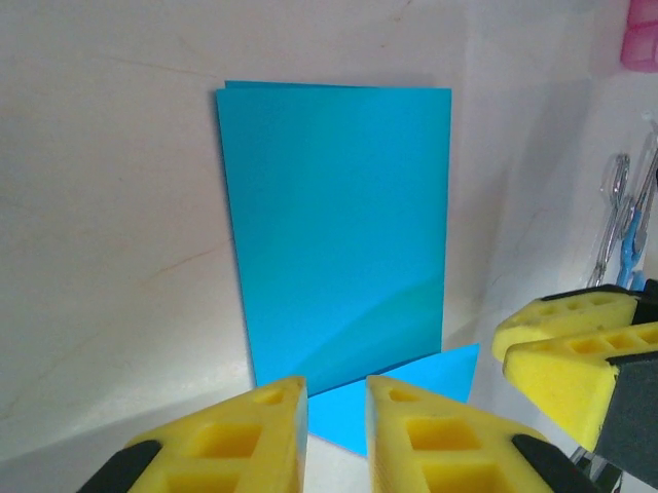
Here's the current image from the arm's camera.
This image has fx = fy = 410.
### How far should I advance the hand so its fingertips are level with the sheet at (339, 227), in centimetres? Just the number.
5.9

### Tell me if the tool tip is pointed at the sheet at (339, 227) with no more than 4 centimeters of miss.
Yes

